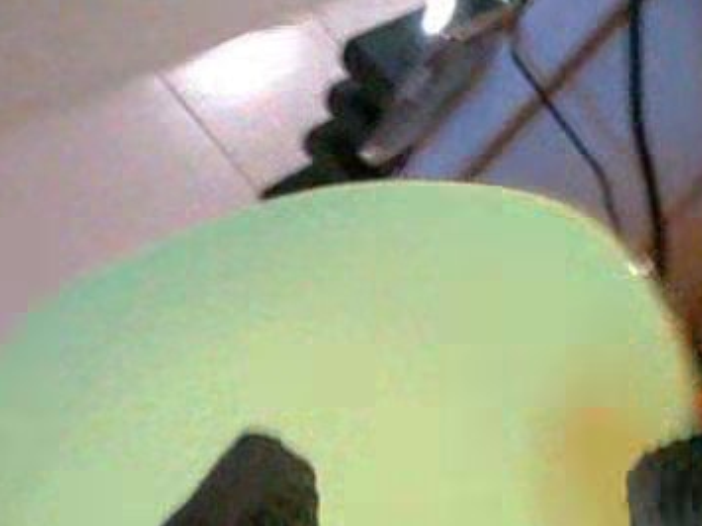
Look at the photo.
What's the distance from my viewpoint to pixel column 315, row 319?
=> Roughly 20.6 cm
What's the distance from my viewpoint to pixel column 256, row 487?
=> Roughly 8.9 cm
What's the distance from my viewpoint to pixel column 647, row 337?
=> Roughly 12.3 cm
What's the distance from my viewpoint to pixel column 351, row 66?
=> Roughly 66.8 cm
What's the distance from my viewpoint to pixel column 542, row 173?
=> Roughly 52.0 cm
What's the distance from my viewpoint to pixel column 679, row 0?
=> Roughly 38.3 cm
